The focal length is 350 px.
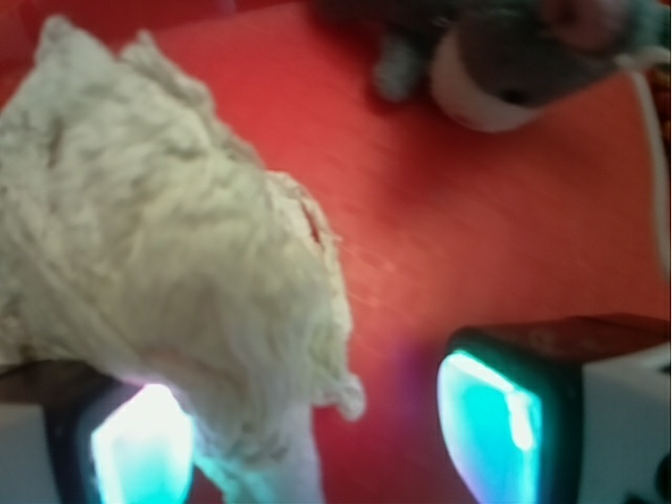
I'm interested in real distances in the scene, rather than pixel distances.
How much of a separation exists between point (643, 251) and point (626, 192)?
0.052 feet

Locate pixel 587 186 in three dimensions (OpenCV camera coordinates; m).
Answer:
(0.068, -0.018, 0.083)

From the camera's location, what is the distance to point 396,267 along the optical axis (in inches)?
2.88

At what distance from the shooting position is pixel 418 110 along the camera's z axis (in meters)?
0.079

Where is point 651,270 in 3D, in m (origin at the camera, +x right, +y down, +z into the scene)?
(0.086, 0.003, 0.082)

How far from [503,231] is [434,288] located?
2.2cm

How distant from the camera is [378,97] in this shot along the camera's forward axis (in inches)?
3.10

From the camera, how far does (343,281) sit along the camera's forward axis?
7.1 cm

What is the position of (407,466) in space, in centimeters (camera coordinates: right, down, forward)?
(1.8, 4.2, 6.7)

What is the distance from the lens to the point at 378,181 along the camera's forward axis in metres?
0.076

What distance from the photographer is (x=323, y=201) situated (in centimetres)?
7.3

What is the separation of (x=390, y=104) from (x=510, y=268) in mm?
46

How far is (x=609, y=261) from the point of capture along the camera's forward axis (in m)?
0.080

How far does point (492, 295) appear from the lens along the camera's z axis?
75 millimetres

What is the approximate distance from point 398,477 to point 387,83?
0.081 m

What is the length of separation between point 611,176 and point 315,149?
78mm

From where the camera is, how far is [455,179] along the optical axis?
0.078 metres

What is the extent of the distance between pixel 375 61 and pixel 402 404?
77 mm
